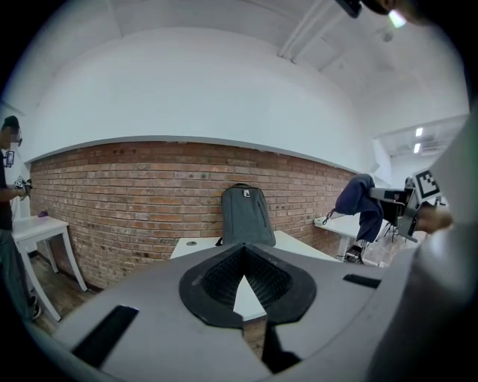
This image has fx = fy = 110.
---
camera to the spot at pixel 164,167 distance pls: About 67.5 centimeters
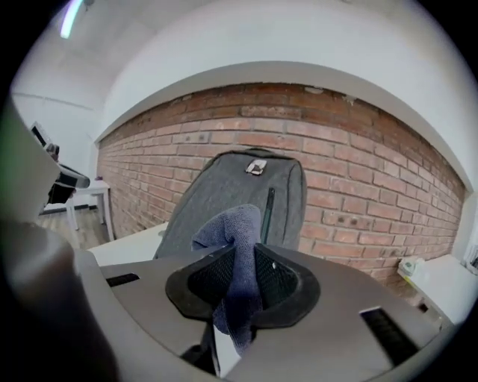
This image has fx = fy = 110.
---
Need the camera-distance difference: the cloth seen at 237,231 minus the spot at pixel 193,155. About -36.6 centimeters
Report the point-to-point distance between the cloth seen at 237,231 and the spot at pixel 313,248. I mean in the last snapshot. About 40.1 centimeters
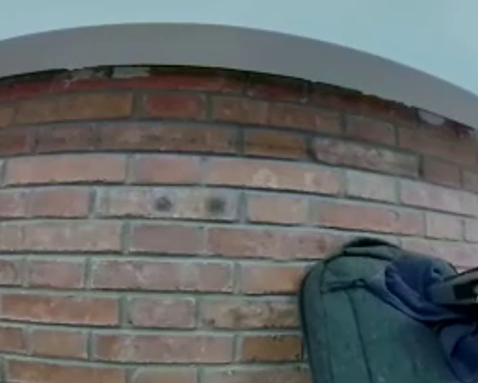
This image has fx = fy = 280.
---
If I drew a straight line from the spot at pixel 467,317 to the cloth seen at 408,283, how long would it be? About 8.6 centimeters
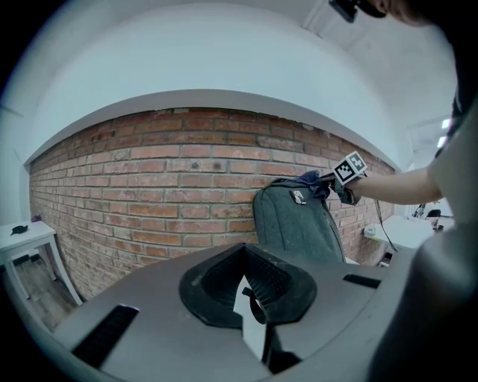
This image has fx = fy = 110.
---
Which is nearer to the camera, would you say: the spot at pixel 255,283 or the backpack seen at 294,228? The spot at pixel 255,283
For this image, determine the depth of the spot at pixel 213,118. About 40.8 centimeters
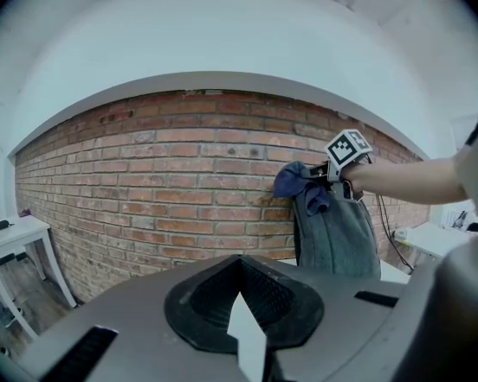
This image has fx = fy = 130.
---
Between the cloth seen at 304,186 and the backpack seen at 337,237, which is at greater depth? The cloth
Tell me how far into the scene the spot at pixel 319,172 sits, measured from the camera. About 31.1 centimeters
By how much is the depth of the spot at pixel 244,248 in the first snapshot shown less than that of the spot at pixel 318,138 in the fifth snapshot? 38.9 centimeters
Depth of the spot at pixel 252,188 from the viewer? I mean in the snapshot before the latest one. About 44.0 centimeters
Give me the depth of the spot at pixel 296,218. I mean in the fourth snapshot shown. About 28.5 centimeters
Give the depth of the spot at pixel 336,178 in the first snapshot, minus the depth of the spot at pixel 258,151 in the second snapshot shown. 84.7 centimeters
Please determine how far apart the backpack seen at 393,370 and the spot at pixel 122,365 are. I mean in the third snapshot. About 39.7 centimeters
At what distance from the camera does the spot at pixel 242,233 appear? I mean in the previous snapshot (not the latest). About 43.2 centimeters
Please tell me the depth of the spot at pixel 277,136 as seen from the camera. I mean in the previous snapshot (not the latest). About 45.7 centimeters
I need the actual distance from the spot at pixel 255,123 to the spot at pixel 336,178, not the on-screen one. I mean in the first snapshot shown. About 129.0 centimeters
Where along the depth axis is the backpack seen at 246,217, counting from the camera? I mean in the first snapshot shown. About 58.1 centimeters
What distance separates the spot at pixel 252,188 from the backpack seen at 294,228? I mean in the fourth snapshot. About 22.3 centimeters
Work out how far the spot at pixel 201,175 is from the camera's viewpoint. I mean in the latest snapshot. About 45.9 centimeters
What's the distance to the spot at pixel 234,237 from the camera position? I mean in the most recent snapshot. About 48.4 centimeters
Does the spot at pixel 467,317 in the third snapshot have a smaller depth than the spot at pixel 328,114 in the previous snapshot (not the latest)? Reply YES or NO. YES
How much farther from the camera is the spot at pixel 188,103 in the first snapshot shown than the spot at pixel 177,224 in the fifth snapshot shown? 10.9 centimeters
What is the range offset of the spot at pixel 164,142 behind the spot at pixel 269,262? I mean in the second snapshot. About 44.9 centimeters
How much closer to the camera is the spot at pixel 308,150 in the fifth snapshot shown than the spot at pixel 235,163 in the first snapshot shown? 32.7 centimeters
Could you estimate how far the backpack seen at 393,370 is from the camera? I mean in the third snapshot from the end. About 22.2 centimeters
